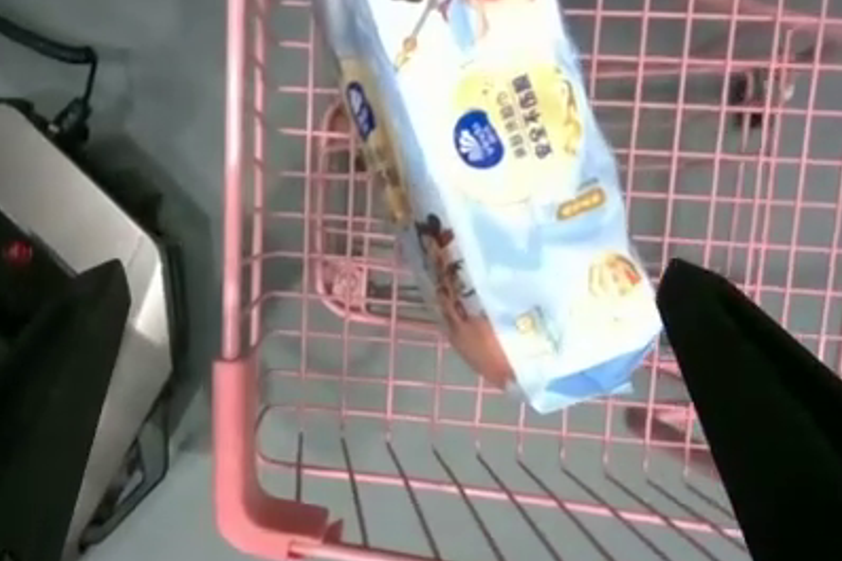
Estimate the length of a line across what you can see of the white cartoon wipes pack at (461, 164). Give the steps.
True size ≈ 9.6 cm
Opposite edges: (387, 190), (595, 118)
Size in pixels = √((595 - 387)² + (190 - 118)²) = 220 px
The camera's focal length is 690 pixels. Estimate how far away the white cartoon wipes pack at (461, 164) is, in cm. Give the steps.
Distance = focal length · true size / size in pixels = 690 · 9.6 / 220 = 30.1 cm
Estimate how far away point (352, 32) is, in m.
0.301
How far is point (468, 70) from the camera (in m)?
0.287
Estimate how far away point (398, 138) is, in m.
0.303
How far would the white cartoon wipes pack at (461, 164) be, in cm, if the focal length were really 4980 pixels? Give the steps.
Distance = focal length · true size / size in pixels = 4980 · 9.6 / 220 = 217.3 cm
